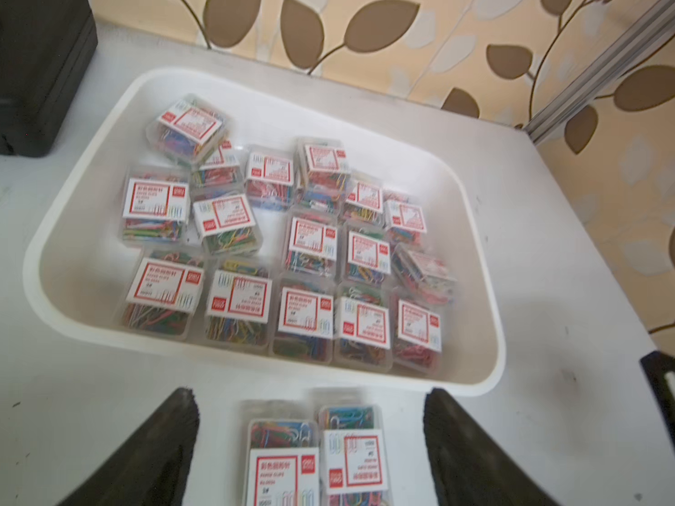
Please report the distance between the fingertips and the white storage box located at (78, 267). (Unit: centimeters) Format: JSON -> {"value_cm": 21.1}
